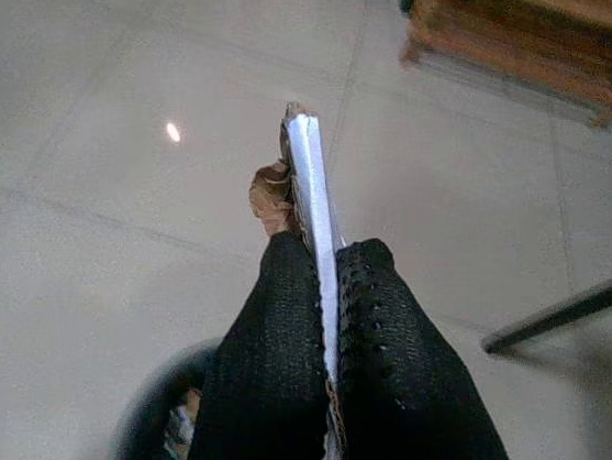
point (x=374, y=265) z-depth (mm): 78
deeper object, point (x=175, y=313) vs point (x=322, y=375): point (x=175, y=313)
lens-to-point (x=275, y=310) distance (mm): 67
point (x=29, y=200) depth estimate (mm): 789
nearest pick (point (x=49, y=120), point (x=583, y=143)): point (x=49, y=120)
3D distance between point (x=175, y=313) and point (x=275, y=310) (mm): 704
